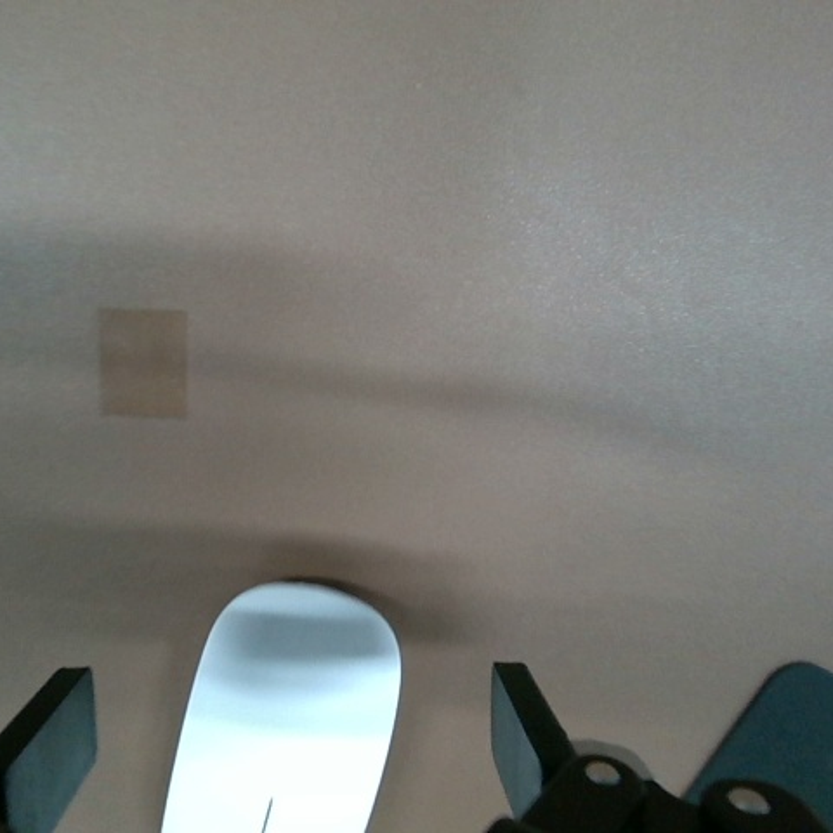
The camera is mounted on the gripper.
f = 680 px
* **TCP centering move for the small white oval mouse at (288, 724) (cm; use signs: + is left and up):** 0.4, -2.6
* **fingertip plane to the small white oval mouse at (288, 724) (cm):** 2.6
